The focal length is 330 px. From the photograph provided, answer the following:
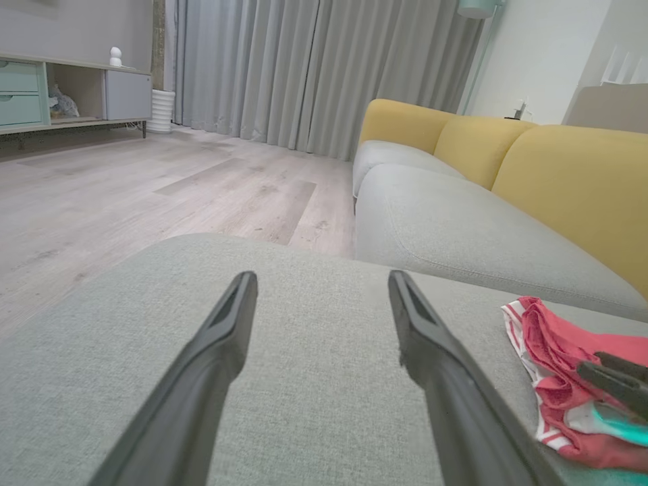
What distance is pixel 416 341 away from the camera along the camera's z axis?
0.08 m

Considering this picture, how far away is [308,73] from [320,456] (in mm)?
3703

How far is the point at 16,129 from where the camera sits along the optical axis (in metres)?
1.56

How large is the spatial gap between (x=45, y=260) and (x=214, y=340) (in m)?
1.16

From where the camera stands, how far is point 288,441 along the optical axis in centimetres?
19.1

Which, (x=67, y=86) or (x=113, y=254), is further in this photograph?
(x=67, y=86)

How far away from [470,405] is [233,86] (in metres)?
3.92

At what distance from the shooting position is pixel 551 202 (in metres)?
1.12

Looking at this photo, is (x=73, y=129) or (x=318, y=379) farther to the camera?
(x=73, y=129)

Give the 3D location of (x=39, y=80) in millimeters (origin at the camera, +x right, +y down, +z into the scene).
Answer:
(-1440, -825, 1626)

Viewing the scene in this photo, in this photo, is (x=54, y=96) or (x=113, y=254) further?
(x=54, y=96)

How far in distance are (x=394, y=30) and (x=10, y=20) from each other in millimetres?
2936

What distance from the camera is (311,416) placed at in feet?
0.69

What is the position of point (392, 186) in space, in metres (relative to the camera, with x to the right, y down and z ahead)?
(0.228, -0.188, 1.115)

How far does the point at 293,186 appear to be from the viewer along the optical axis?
2218 mm

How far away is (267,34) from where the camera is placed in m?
3.29

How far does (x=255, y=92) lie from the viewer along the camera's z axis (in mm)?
3488

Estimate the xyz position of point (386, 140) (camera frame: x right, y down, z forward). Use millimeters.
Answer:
(515, -851, 2767)

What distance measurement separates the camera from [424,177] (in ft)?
4.23

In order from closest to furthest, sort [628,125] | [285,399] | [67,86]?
1. [285,399]
2. [628,125]
3. [67,86]

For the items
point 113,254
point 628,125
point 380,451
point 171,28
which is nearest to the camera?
point 380,451

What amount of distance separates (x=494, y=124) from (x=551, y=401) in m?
1.88

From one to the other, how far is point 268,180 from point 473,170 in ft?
4.13
